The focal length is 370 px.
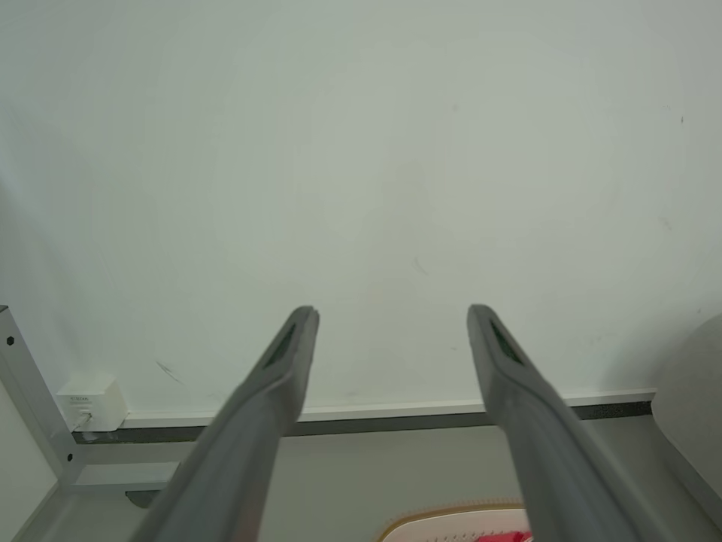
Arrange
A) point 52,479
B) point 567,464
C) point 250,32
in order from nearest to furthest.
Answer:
point 567,464 < point 250,32 < point 52,479

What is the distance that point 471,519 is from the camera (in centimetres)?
44.9

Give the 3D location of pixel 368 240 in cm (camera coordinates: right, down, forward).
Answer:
(1.4, -4.9, 60.1)

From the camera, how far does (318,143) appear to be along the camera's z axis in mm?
546

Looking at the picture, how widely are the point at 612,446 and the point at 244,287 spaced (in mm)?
767

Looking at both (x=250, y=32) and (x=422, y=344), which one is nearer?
(x=250, y=32)

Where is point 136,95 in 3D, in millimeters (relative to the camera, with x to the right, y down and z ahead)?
(-309, -241, 525)

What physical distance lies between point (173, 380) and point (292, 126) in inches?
20.40

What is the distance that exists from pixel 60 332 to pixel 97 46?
477 mm

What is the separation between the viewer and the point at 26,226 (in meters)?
0.593

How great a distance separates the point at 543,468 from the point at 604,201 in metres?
0.648

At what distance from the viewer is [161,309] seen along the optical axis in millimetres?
648

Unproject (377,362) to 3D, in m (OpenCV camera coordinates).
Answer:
(0.032, 0.174, 0.693)

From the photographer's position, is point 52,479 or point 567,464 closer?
point 567,464

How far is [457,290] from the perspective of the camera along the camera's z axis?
634mm

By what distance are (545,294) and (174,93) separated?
66.3 centimetres

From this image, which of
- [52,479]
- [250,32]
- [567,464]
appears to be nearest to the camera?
[567,464]

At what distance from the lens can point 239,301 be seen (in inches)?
25.30

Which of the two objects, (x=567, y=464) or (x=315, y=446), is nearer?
(x=567, y=464)

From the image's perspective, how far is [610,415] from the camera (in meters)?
0.741

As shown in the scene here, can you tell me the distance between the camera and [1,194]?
22.63 inches

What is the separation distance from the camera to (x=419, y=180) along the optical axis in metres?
0.565

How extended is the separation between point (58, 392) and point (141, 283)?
274mm
